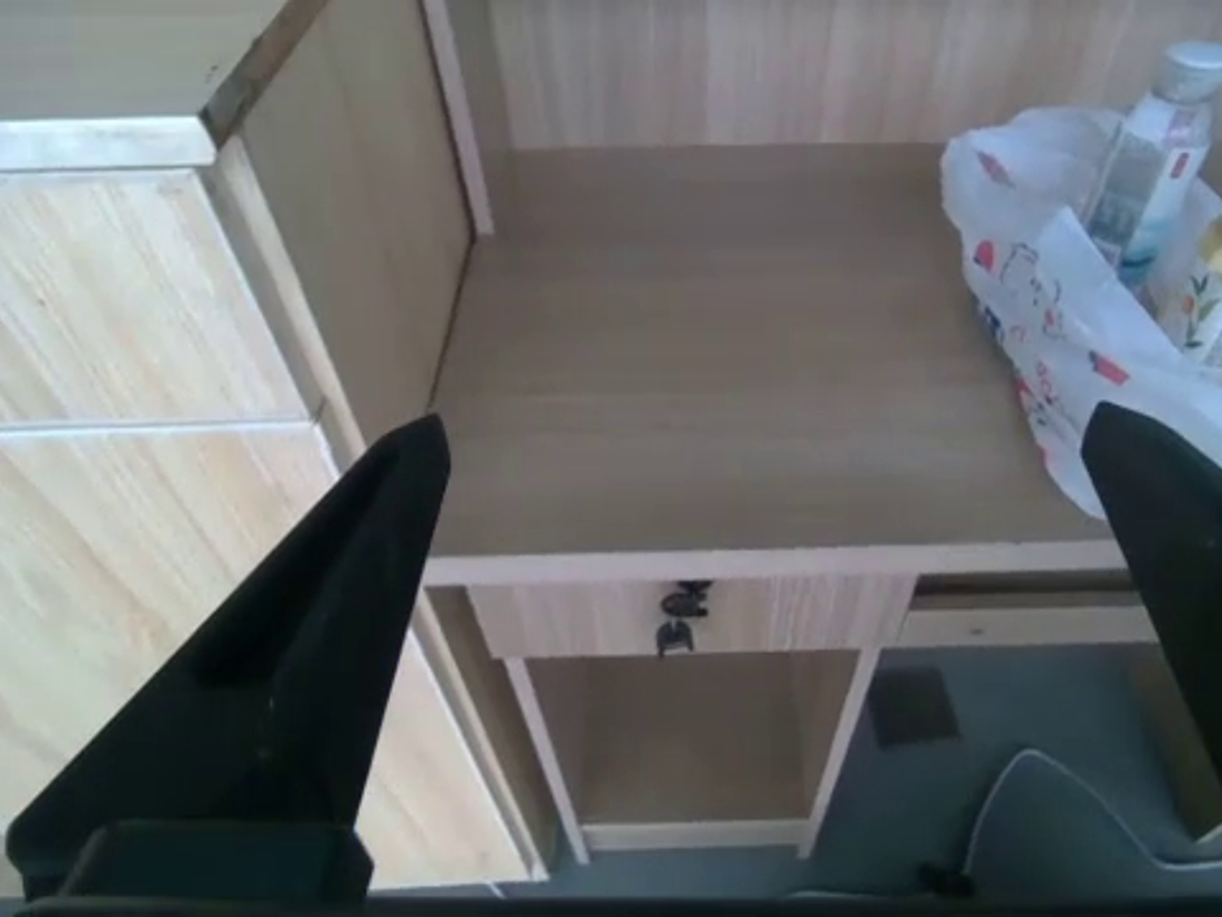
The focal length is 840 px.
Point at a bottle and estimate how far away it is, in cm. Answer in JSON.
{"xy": [1162, 136], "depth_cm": 50.2}
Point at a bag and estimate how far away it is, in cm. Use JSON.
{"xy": [1088, 347], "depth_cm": 45.3}
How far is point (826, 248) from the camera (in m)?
0.673
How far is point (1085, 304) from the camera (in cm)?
45.8
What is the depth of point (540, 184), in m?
0.731
